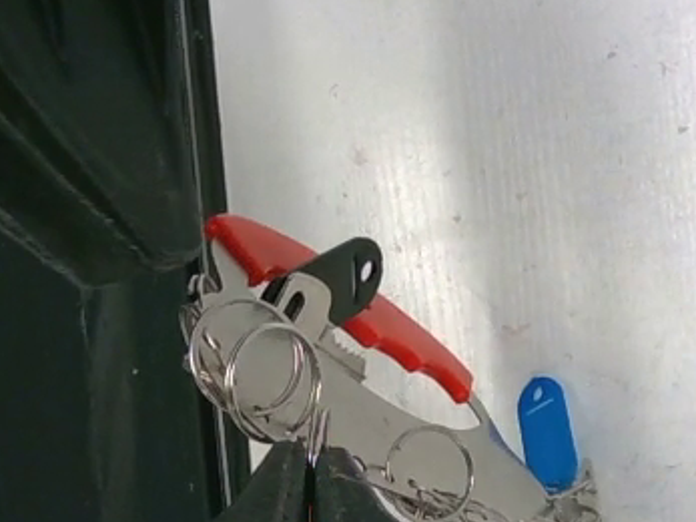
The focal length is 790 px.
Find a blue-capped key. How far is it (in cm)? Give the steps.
Position in the image: (540, 408)
Edges: (536, 379), (558, 491)
Size in pixels = √((558 - 536)² + (491 - 379)²) = 114 px
Actual size ≈ 4.4 cm
Distance = focal length · actual size / size in pixels = 790 · 4.4 / 114 = 30.5 cm
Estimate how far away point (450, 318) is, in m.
0.326
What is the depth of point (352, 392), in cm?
18.4
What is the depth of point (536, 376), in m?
0.312
